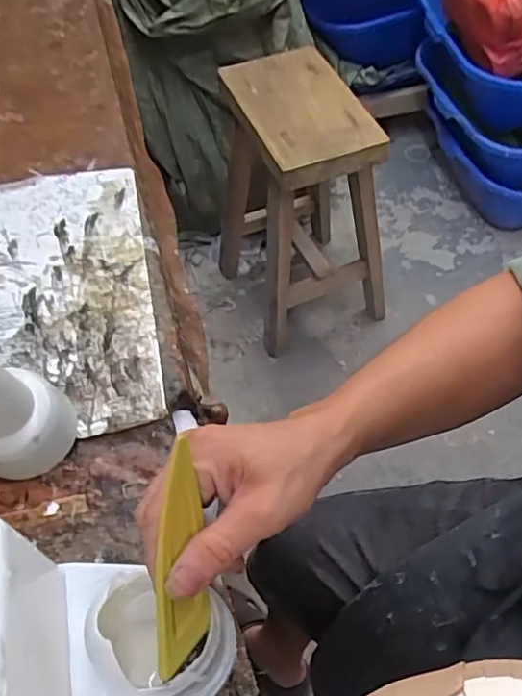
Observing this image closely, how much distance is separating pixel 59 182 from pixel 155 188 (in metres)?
0.139

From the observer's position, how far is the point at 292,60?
3.934 ft

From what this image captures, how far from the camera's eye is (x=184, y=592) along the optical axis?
0.922 feet

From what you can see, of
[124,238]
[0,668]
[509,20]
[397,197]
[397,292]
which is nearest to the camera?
[0,668]

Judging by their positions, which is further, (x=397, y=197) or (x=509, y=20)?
(x=397, y=197)

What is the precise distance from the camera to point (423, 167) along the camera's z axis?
1.703 meters

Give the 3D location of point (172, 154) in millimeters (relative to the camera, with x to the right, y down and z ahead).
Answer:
(-178, -394, 1432)

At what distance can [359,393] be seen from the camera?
0.359 metres

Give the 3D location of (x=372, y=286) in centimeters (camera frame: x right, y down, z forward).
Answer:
(25.1, -11.9, 135.1)

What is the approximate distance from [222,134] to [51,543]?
1.158 m

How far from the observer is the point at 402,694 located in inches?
8.81

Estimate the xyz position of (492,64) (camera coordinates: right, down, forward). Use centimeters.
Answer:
(46.1, -53.2, 126.5)

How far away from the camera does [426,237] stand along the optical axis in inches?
61.23

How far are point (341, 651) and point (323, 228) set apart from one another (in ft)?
3.930

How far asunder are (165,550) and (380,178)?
5.106ft

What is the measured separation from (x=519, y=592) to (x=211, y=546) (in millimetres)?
300

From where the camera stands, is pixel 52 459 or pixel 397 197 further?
pixel 397 197

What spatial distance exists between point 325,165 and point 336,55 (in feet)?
2.241

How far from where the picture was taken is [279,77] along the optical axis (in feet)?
3.765

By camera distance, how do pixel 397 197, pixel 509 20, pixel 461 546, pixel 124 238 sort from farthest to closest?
pixel 397 197, pixel 509 20, pixel 124 238, pixel 461 546

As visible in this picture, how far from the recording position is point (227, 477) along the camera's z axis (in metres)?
0.296

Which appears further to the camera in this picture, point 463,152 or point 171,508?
point 463,152

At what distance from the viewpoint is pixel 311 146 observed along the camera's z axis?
1060mm
